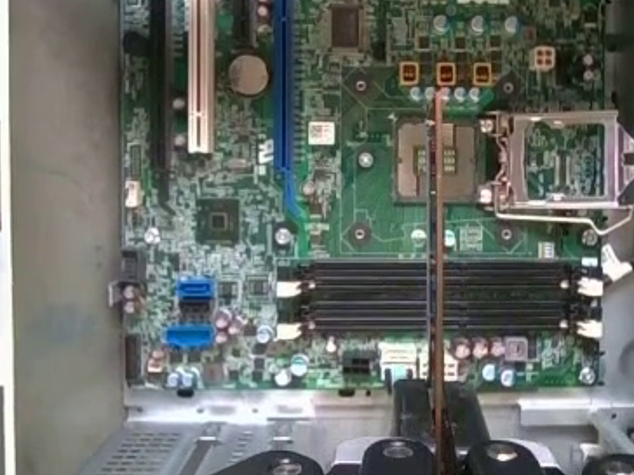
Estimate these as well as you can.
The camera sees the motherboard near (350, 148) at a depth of 35 cm.
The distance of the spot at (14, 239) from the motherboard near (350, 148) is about 16 cm.
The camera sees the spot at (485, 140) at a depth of 34 cm.
